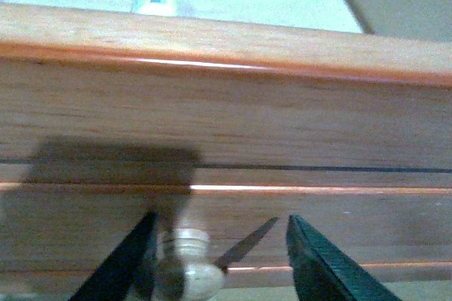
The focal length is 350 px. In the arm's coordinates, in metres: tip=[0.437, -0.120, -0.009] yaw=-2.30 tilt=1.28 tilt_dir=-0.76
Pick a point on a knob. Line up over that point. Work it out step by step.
Knob: at (186, 264)
Spot straight below the gripper: (220, 227)
Offset right in the image ≈ -0.008 m
Offset up in the image ≈ -0.006 m
Image right, in the arm's axes = (cos(yaw), sin(yaw)) = (cos(-2.30), sin(-2.30)) = (-0.666, -0.746)
Image up, in the arm's axes = (-sin(yaw), cos(yaw)) = (0.746, -0.666)
Move = offset right × image right + offset up × image up = -0.008 × (-0.666, -0.746) + (-0.006) × (0.746, -0.666) = (0.001, 0.010) m
New position = tip + move = (0.437, -0.120) + (0.001, 0.010) = (0.438, -0.110) m
Distance to move = √(0.001² + 0.010²) = 0.010 m
Already lined up (within 0.02 m)? 0.010 < 0.02, so yes
